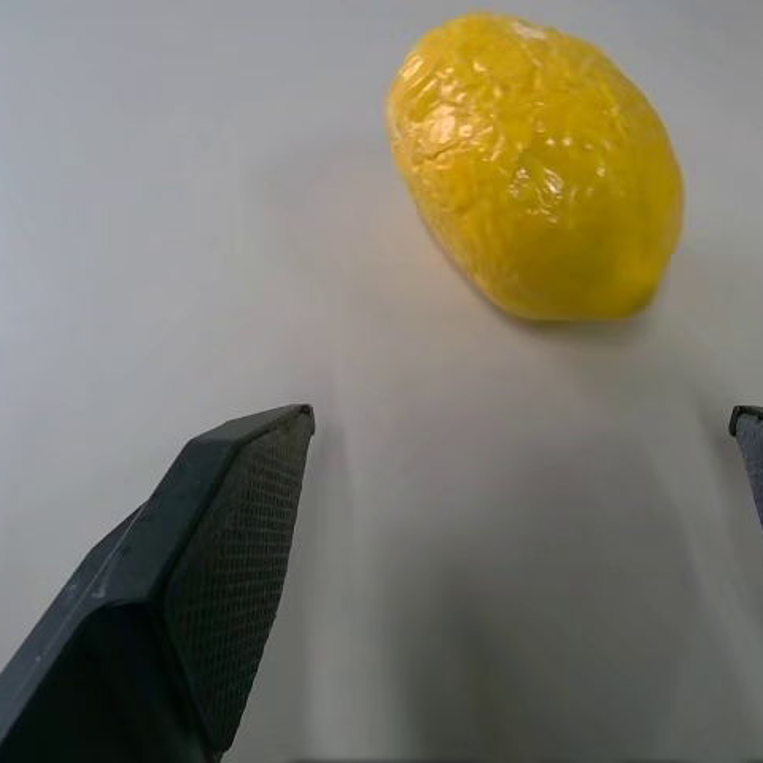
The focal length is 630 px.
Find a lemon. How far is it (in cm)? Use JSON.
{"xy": [536, 166], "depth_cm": 10.6}
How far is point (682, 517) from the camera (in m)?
0.11
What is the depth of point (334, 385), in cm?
12.1
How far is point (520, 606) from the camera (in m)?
0.10
